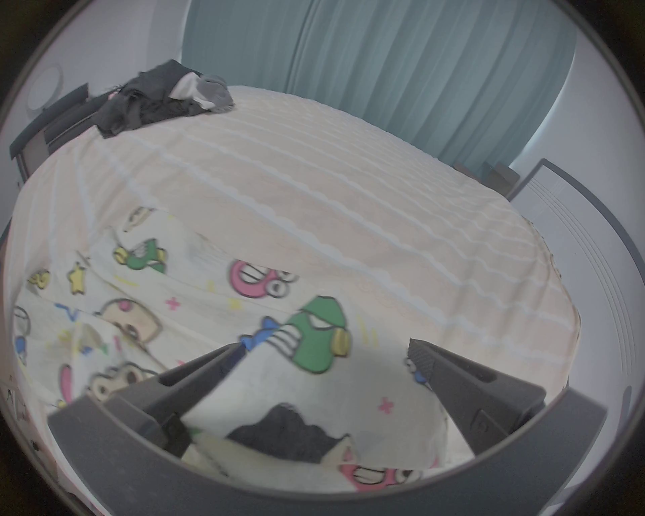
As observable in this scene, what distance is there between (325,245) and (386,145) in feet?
1.968

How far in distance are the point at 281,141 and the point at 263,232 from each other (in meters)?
0.270

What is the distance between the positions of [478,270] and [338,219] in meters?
0.256

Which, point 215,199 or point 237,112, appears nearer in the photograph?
point 215,199

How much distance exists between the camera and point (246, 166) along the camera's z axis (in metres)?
0.230

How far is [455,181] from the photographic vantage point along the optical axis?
54.5 cm

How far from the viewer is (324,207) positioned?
0.219m

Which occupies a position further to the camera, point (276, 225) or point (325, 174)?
point (325, 174)

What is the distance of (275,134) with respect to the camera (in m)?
0.340

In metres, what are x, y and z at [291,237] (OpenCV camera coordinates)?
(-0.031, -0.022, 0.175)

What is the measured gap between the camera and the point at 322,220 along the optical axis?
203 mm

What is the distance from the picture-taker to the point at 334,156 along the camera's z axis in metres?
0.334

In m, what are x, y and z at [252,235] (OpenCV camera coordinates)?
(-0.068, -0.022, 0.162)

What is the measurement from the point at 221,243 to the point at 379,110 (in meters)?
1.370

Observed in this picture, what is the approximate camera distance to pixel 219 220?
6.37 inches

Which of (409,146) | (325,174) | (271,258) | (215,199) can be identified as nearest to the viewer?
(271,258)

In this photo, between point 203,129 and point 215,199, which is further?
point 203,129

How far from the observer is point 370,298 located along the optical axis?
0.158 m

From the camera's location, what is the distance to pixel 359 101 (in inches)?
37.18

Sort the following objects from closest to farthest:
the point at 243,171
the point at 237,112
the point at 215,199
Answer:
1. the point at 215,199
2. the point at 243,171
3. the point at 237,112

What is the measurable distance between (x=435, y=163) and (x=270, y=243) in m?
0.909

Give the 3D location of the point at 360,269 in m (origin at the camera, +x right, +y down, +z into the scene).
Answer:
(0.040, 0.011, 0.175)
